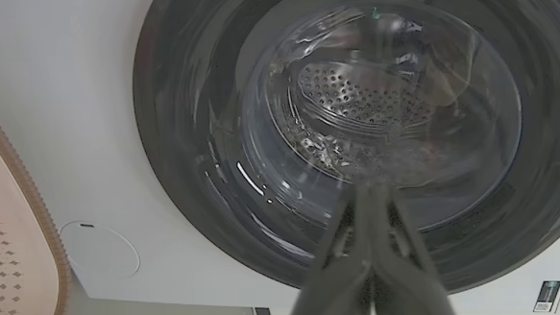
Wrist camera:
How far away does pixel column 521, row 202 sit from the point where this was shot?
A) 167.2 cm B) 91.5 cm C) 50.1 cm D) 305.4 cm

C)

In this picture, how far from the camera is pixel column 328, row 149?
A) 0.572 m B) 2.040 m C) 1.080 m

A)

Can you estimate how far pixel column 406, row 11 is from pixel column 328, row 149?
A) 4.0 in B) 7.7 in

B)

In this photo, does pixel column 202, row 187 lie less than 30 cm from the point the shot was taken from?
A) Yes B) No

B)

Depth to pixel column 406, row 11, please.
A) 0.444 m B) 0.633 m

A)

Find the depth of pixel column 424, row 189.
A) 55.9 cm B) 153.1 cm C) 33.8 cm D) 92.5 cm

A)

